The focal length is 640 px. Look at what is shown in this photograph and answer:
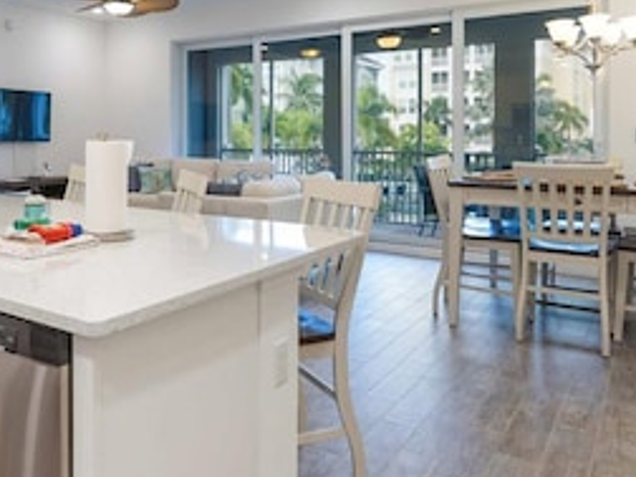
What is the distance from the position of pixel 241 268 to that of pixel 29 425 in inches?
23.8

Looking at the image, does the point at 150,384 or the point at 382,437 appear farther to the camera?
the point at 382,437

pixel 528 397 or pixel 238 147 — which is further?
pixel 238 147

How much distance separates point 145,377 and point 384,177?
6.05 meters

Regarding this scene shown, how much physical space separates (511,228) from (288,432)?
3242mm

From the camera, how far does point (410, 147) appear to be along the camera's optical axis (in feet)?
23.1

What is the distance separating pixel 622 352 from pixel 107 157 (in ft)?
10.9

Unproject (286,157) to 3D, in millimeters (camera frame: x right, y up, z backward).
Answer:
(-429, 988, -7676)

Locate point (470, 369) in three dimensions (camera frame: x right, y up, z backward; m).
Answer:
(0.71, -0.63, -3.75)

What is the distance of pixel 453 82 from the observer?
6528 millimetres

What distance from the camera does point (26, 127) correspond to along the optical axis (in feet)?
22.5

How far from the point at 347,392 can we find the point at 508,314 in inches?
107

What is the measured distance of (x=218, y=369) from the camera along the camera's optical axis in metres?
1.62

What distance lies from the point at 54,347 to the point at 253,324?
63 centimetres

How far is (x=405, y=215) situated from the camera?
7.33 m

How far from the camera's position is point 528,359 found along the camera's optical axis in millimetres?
3974

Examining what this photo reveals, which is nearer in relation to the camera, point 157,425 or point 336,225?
point 157,425

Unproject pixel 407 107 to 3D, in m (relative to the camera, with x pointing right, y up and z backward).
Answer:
(0.87, 1.42, -6.96)

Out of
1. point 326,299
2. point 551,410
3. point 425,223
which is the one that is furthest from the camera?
point 425,223

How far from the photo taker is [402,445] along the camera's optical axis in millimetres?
2879

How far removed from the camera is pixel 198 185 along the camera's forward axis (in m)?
2.92

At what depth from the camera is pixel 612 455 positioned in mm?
2954

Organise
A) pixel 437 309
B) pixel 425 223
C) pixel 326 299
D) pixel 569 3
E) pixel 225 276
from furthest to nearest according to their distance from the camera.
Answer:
pixel 425 223 > pixel 569 3 > pixel 437 309 > pixel 326 299 > pixel 225 276
